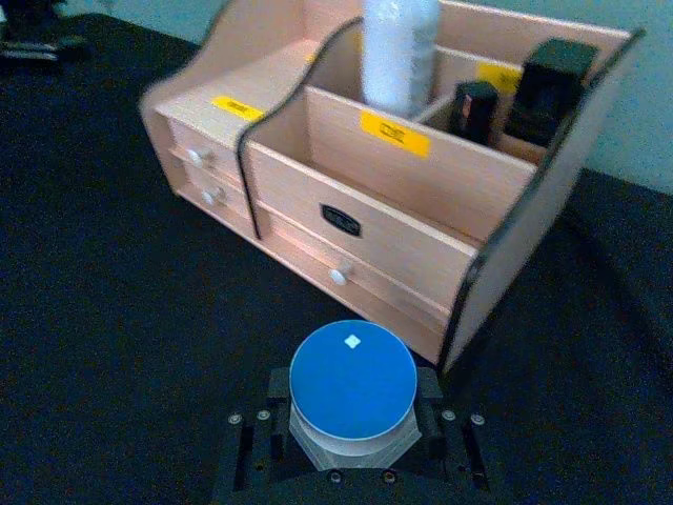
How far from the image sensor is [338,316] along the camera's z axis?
0.909ft

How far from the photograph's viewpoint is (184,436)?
0.746 ft

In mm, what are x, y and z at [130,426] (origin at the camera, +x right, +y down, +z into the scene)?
(-115, 99, 233)

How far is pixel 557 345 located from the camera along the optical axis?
0.818 feet

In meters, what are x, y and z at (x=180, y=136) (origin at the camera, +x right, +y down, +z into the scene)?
(-0.122, -0.092, 0.327)

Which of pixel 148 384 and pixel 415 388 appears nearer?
pixel 415 388

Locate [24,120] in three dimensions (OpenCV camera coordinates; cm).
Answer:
(-36.7, -15.7, 48.6)

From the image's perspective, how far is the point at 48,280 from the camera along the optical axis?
0.311 metres

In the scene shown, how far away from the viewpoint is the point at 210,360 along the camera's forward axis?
258 millimetres

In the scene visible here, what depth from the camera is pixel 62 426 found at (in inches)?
9.23

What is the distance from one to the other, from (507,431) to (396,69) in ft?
0.697

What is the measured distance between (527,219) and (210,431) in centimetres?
20.5

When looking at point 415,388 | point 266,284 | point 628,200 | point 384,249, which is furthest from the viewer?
point 628,200

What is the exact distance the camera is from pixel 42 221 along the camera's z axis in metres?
0.358

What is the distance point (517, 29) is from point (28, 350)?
38.7 cm

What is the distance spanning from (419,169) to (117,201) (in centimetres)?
27.5

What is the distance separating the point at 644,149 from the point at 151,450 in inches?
17.03

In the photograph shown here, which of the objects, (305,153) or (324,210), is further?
(305,153)

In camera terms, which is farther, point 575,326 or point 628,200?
point 628,200

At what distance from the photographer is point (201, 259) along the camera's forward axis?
1.043 feet

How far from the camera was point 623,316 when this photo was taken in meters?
0.261

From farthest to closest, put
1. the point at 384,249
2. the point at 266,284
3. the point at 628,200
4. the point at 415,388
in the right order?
the point at 628,200, the point at 266,284, the point at 384,249, the point at 415,388

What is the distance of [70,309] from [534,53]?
32.9 centimetres
